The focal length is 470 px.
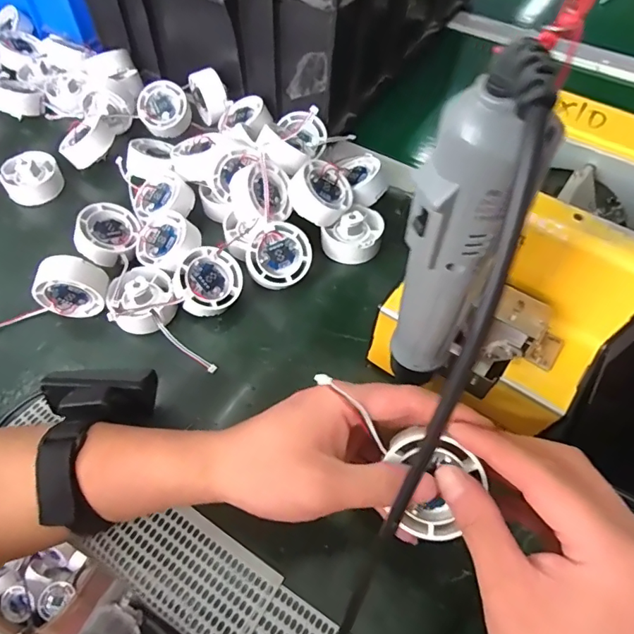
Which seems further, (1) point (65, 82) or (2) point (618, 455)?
(1) point (65, 82)

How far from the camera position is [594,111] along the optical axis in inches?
12.24

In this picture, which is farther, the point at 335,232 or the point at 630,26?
the point at 630,26

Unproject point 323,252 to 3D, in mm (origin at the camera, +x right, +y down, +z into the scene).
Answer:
(4, -58, 425)

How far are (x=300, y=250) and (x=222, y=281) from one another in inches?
2.80

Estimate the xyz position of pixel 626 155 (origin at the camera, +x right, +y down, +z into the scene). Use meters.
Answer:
(0.187, -0.098, 0.302)

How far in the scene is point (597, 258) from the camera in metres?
0.261

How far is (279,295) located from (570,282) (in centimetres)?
22.0

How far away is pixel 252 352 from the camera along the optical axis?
37.8 cm

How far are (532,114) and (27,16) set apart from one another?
2.387 ft

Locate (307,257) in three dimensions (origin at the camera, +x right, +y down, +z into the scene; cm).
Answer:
(-0.9, -5.1, 40.2)

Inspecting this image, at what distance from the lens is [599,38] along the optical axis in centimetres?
89.0

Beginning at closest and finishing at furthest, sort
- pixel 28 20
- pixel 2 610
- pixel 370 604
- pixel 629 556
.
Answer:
pixel 629 556
pixel 370 604
pixel 28 20
pixel 2 610

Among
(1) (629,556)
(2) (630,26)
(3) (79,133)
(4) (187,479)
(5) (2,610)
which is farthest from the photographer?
(2) (630,26)

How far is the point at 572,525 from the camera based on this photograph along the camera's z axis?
20.2 centimetres

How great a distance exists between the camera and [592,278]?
0.886 feet

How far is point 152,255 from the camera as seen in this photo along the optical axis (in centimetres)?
39.7

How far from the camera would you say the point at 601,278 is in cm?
26.7

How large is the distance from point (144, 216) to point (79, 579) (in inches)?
26.08

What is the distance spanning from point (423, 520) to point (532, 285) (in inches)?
5.93

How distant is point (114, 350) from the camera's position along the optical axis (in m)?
0.379

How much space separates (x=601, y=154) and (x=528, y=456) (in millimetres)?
202

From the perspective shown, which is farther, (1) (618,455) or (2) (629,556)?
(1) (618,455)
